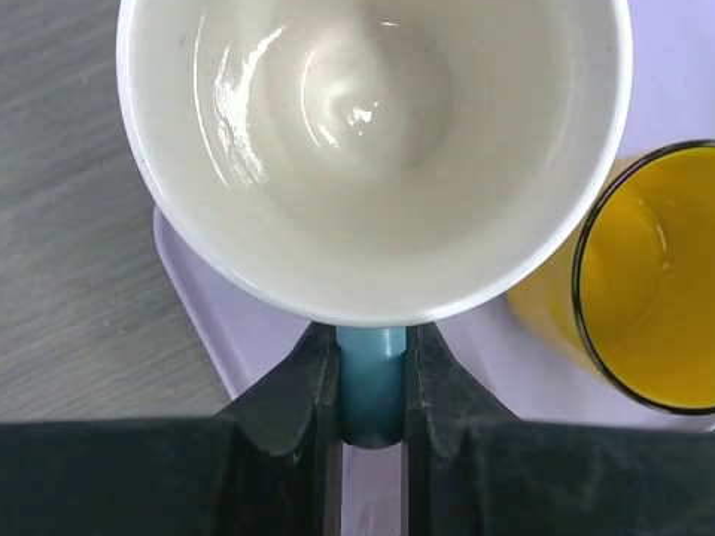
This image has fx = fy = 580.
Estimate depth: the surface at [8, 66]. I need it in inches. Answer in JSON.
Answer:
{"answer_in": 8.9}
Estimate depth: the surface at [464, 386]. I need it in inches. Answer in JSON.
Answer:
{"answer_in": 3.7}
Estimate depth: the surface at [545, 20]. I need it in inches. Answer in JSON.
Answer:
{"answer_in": 4.0}
